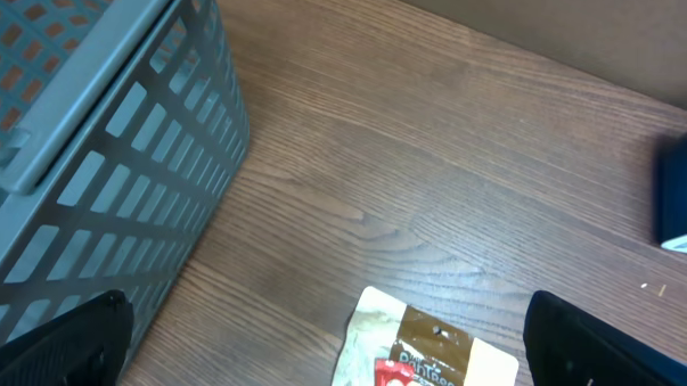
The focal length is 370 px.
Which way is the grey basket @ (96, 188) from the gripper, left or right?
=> Left
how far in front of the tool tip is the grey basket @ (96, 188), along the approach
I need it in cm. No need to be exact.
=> 8cm
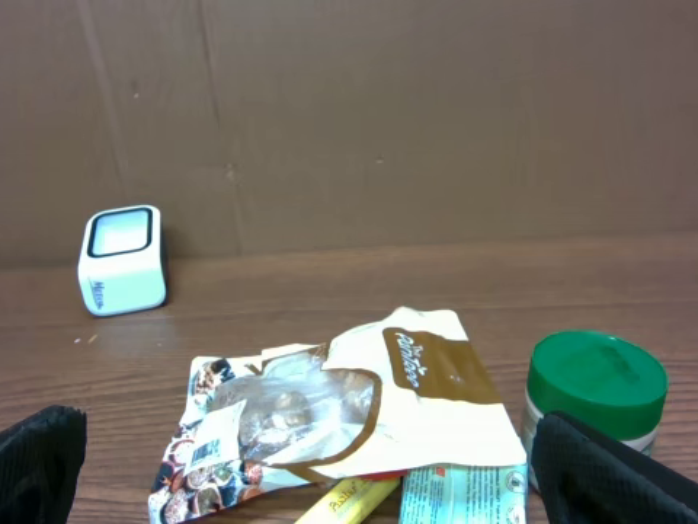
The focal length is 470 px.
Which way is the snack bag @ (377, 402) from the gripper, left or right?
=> Right
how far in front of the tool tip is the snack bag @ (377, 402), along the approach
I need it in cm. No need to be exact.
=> 14cm
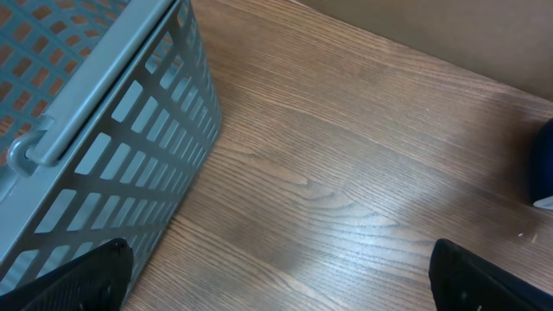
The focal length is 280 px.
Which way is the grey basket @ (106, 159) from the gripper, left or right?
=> Left
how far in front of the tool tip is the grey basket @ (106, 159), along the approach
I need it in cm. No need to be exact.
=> 8cm
